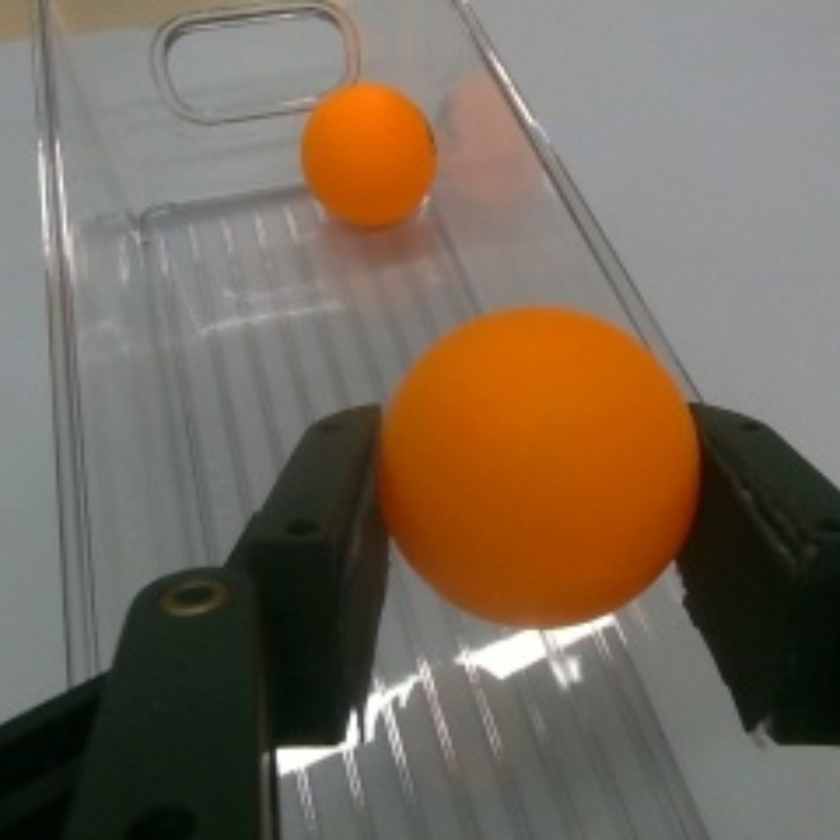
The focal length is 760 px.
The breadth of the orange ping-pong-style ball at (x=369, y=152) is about 1.5 inches.
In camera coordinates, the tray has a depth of 8.8 inches.
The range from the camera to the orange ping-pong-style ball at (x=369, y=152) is 8.4 inches.
